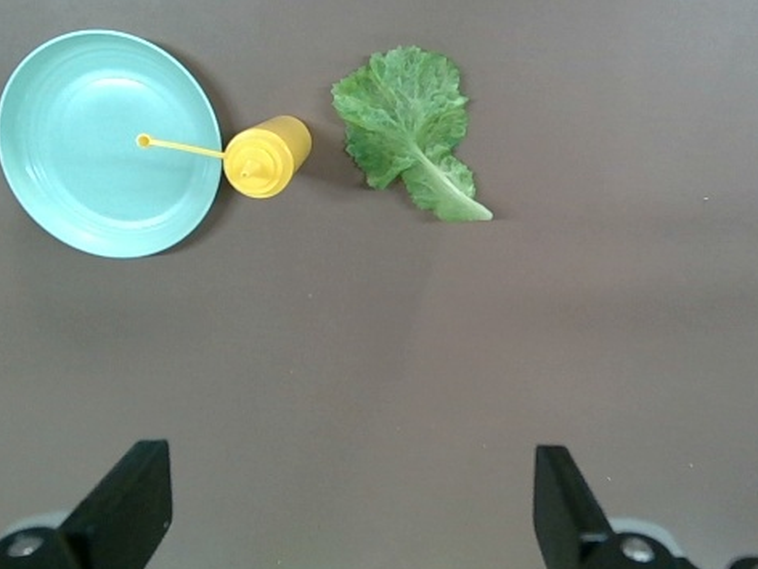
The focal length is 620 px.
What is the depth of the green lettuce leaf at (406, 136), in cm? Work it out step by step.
True size ≈ 13.8 cm
Edge pixels: (389, 52), (422, 208)
Size in the image = √((422 - 389)² + (208 - 52)²) = 159 px
Distance = focal length × true size / size in the image = 620 × 13.8 / 159 = 53.8 cm
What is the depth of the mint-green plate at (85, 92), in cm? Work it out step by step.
True size ≈ 19.9 cm
Edge pixels: (109, 31), (109, 256)
Size in the image = 256 - 31 = 225 px
Distance = focal length × true size / size in the image = 620 × 19.9 / 225 = 54.8 cm
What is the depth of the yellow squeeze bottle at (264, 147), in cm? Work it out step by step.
True size ≈ 4.5 cm
Edge pixels: (254, 127), (283, 186)
Size in the image = √((283 - 254)² + (186 - 127)²) = 66 px
Distance = focal length × true size / size in the image = 620 × 4.5 / 66 = 42.3 cm
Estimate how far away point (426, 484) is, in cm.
64.7
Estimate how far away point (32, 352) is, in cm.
61.6
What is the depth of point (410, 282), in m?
0.59
